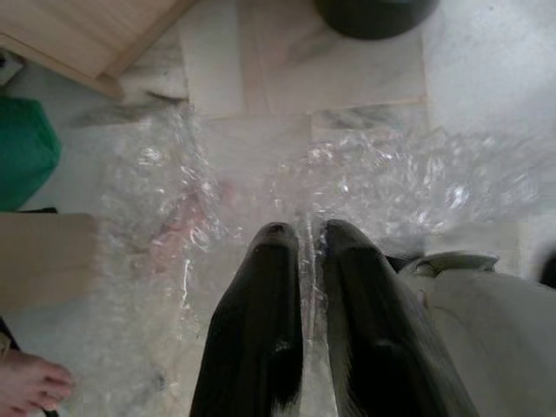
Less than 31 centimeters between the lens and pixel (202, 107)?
no
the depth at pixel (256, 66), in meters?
0.672 meters
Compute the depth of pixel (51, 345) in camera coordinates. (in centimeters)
80.1 centimeters
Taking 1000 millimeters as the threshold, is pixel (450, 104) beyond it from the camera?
no
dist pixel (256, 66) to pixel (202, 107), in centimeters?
13.2 centimeters
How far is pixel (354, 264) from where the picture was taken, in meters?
0.074 meters
